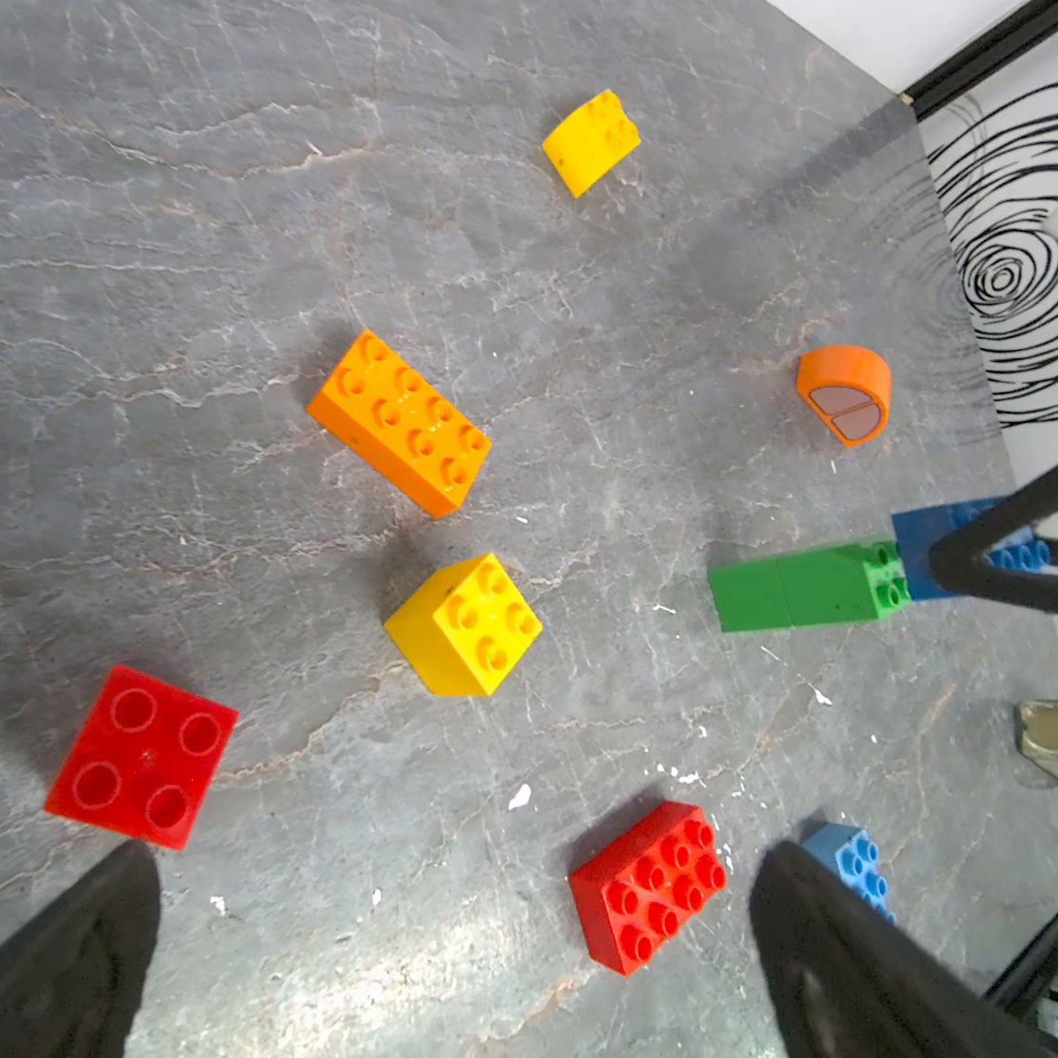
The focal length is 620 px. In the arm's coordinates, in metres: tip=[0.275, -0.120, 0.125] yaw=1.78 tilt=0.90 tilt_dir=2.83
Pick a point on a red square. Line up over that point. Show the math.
Red square: pixel (150, 748)
Going straight down, the gripper lands at: (258, 780)
Error right in the image ≈ -0.036 m
Error up in the image ≈ 0.013 m
Image right, in the arm's axes = (cos(yaw), sin(yaw)) = (cos(1.78), sin(1.78)) = (-0.208, 0.978)
Image up, in the arm's axes = (-sin(yaw), cos(yaw)) = (-0.978, -0.208)
Move = error right × image right + error up × image up = -0.036 × (-0.208, 0.978) + 0.013 × (-0.978, -0.208) = (-0.005, -0.038) m
New position = tip + move = (0.275, -0.120) + (-0.005, -0.038) = (0.270, -0.158) m
Length of the move = √((-0.005)² + (-0.038)²) = 0.038 m
Lined up to begin with (within 0.02 m)? 0.038 ≥ 0.02, so no
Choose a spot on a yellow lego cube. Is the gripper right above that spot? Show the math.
Yellow lego cube: pixel (463, 629)
Going straight down, the gripper lands at: (258, 780)
Error right in the image ≈ 0.049 m
Error up in the image ≈ 0.042 m
Image right, in the arm's axes = (cos(yaw), sin(yaw)) = (cos(1.78), sin(1.78)) = (-0.208, 0.978)
Image up, in the arm's axes = (-sin(yaw), cos(yaw)) = (-0.978, -0.208)
Move = error right × image right + error up × image up = 0.049 × (-0.208, 0.978) + 0.042 × (-0.978, -0.208) = (-0.051, 0.039) m
New position = tip + move = (0.275, -0.120) + (-0.051, 0.039) = (0.224, -0.081) m
Length of the move = √((-0.051)² + 0.039²) = 0.064 m
Lined up (within 0.02 m)? 0.064 ≥ 0.02, so no
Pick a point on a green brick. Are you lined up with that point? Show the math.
Green brick: pixel (821, 586)
Going straight down, the gripper lands at: (258, 780)
Error right in the image ≈ 0.230 m
Error up in the image ≈ 0.068 m
Image right, in the arm's axes = (cos(yaw), sin(yaw)) = (cos(1.78), sin(1.78)) = (-0.208, 0.978)
Image up, in the arm's axes = (-sin(yaw), cos(yaw)) = (-0.978, -0.208)
Move = error right × image right + error up × image up = 0.230 × (-0.208, 0.978) + 0.068 × (-0.978, -0.208) = (-0.114, 0.211) m
New position = tip + move = (0.275, -0.120) + (-0.114, 0.211) = (0.161, 0.091) m
Length of the move = √((-0.114)² + 0.211²) = 0.240 m
Lined up (within 0.02 m)? 0.240 ≥ 0.02, so no
